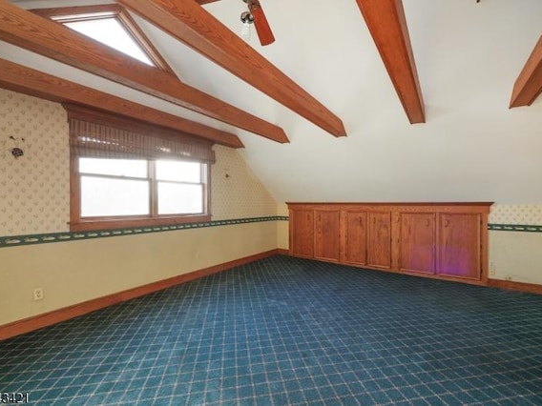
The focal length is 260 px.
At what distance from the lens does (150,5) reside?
1320mm

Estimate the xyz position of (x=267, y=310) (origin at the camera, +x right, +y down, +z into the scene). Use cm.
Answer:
(-3, 125, 305)

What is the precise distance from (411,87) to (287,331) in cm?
243

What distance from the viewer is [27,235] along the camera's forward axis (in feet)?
8.81

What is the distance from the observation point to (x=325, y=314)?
2.92 metres

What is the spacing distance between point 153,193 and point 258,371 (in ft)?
9.10

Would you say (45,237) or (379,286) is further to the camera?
(379,286)

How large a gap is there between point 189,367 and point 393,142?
10.7ft

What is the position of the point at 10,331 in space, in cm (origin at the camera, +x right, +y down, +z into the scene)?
(-240, 119, 256)

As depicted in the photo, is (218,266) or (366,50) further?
(218,266)

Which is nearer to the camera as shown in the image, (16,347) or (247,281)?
(16,347)

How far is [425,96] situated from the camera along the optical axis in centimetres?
258

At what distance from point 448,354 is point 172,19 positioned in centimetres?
307

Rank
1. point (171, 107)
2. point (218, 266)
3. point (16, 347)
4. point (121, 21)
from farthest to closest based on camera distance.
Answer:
1. point (218, 266)
2. point (171, 107)
3. point (121, 21)
4. point (16, 347)

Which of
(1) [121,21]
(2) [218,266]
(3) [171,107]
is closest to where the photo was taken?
(1) [121,21]

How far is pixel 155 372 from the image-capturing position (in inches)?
78.7

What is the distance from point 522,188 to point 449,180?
2.78 feet

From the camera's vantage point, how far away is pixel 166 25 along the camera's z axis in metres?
1.49

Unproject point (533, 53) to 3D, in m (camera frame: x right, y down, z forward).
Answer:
(1.90, -1.08, 1.80)

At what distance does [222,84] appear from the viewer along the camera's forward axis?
3348 millimetres

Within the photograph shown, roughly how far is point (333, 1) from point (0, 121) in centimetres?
313

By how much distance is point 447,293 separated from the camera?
11.5 ft

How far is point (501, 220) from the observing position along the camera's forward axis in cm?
367
